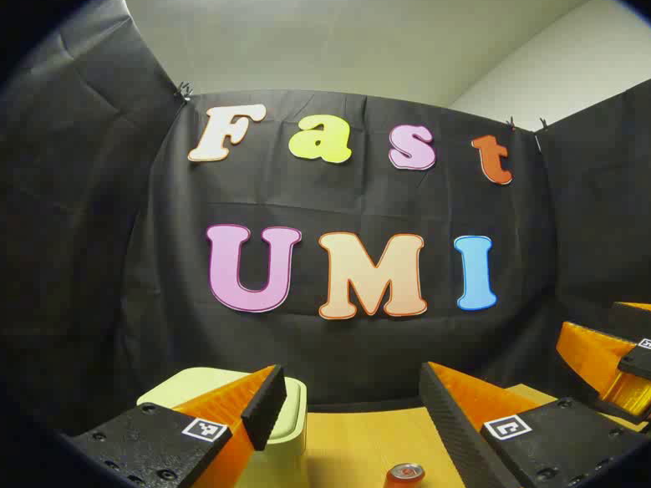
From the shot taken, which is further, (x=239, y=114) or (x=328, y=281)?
(x=239, y=114)

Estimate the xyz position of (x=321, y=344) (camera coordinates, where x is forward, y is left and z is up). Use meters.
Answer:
(0.733, 0.018, -0.338)

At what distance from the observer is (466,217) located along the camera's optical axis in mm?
804

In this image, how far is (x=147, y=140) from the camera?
760 millimetres

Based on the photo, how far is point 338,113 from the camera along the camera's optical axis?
934mm

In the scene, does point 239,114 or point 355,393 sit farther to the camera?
point 239,114

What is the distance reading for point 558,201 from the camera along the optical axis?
75.5cm

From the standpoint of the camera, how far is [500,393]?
0.276 feet

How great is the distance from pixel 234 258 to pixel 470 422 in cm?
78.3

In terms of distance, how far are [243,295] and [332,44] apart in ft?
7.286

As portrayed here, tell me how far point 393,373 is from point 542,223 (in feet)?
2.807

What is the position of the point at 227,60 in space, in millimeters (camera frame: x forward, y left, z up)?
(1654, 920, 1785)

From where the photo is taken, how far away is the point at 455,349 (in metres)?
0.723

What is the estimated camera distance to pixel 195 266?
2.532 ft

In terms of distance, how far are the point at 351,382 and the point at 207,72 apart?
2750 mm

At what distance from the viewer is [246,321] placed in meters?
0.742

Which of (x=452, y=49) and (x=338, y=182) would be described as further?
(x=452, y=49)
